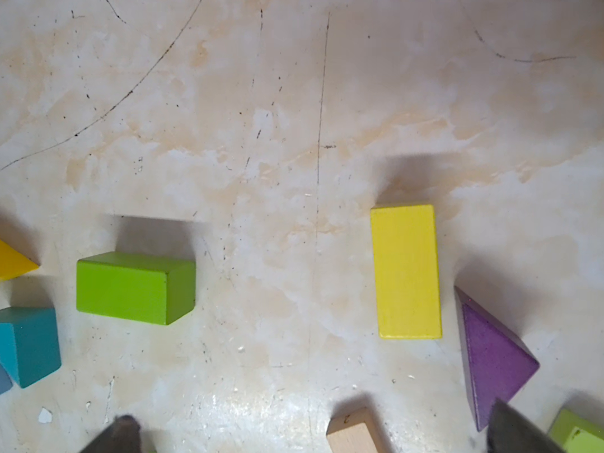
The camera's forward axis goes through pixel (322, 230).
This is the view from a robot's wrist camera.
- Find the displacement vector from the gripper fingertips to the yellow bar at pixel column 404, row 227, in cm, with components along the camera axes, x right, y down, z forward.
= [4.1, -4.8, 8.1]
